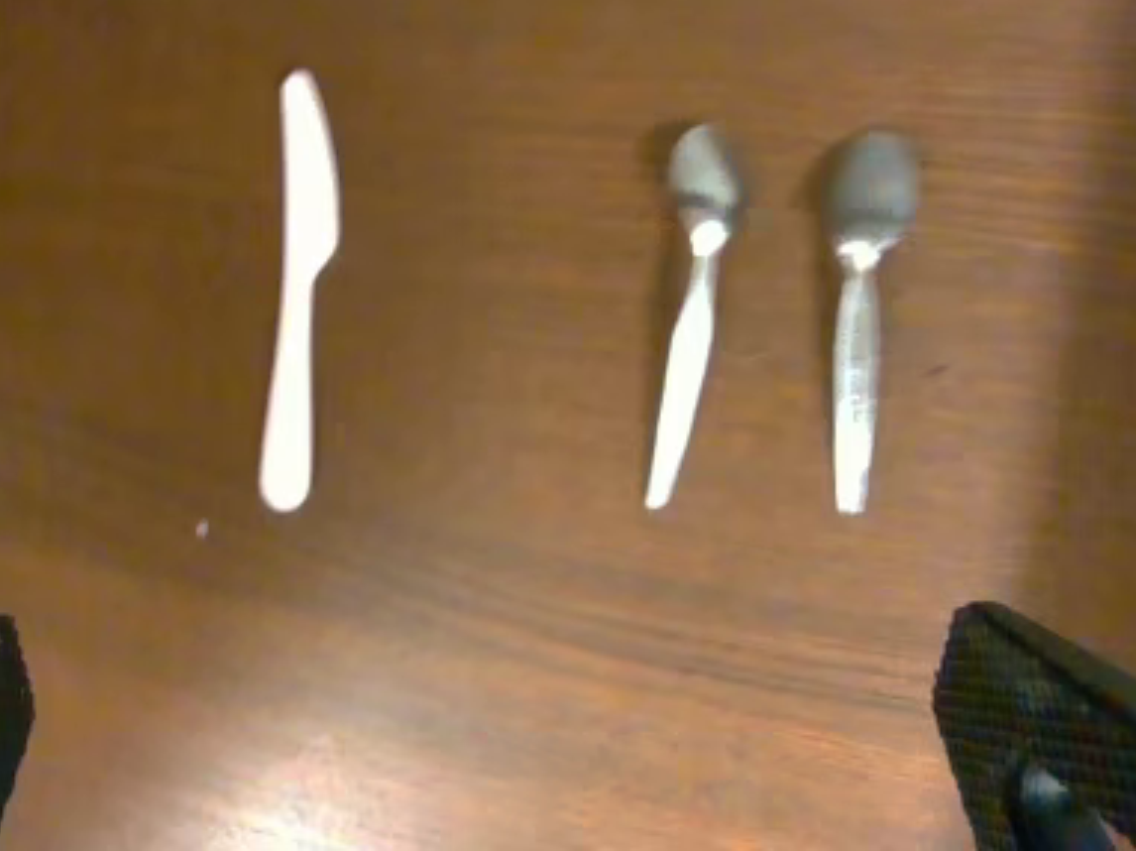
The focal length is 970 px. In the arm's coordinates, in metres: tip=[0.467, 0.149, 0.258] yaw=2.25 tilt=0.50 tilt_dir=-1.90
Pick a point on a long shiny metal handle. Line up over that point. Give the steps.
Long shiny metal handle: at (688, 346)
Going straight down, the gripper lands at: (694, 387)
Error right in the picture ≈ -0.002 m
Error up in the picture ≈ 0.015 m
Picture right, in the arm's axes = (cos(yaw), sin(yaw)) = (cos(2.25), sin(2.25)) = (-0.628, 0.778)
Picture up, in the arm's axes = (-sin(yaw), cos(yaw)) = (-0.778, -0.628)
Move = error right × picture right + error up × picture up = -0.002 × (-0.628, 0.778) + 0.015 × (-0.778, -0.628) = (-0.010, -0.011) m
Target = tip + move = (0.467, 0.149) + (-0.010, -0.011) = (0.457, 0.138) m
Distance to move = √((-0.010)² + (-0.011)²) = 0.015 m
Lined up before moving (within 0.02 m)? 0.015 < 0.02, so yes
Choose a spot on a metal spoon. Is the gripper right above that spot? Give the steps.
Metal spoon: at (875, 177)
Going straight down, the gripper lands at: (694, 387)
Error right in the picture ≈ 0.060 m
Error up in the picture ≈ 0.074 m
Picture right, in the arm's axes = (cos(yaw), sin(yaw)) = (cos(2.25), sin(2.25)) = (-0.628, 0.778)
Picture up, in the arm's axes = (-sin(yaw), cos(yaw)) = (-0.778, -0.628)
Move = error right × picture right + error up × picture up = 0.060 × (-0.628, 0.778) + 0.074 × (-0.778, -0.628) = (-0.095, 0.000) m
Target = tip + move = (0.467, 0.149) + (-0.095, 0.000) = (0.372, 0.149) m
Distance to move = √((-0.095)² + 0.000²) = 0.095 m
Lined up (within 0.02 m)? 0.095 ≥ 0.02, so no
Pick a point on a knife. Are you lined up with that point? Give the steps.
Knife: at (313, 209)
Going straight down, the gripper lands at: (694, 387)
Error right in the picture ≈ -0.152 m
Error up in the picture ≈ 0.066 m
Picture right, in the arm's axes = (cos(yaw), sin(yaw)) = (cos(2.25), sin(2.25)) = (-0.628, 0.778)
Picture up, in the arm's axes = (-sin(yaw), cos(yaw)) = (-0.778, -0.628)
Move = error right × picture right + error up × picture up = -0.152 × (-0.628, 0.778) + 0.066 × (-0.778, -0.628) = (0.044, -0.160) m
Target = tip + move = (0.467, 0.149) + (0.044, -0.160) = (0.511, -0.011) m
Distance to move = √(0.044² + (-0.160)²) = 0.166 m
Lined up (within 0.02 m)? 0.166 ≥ 0.02, so no
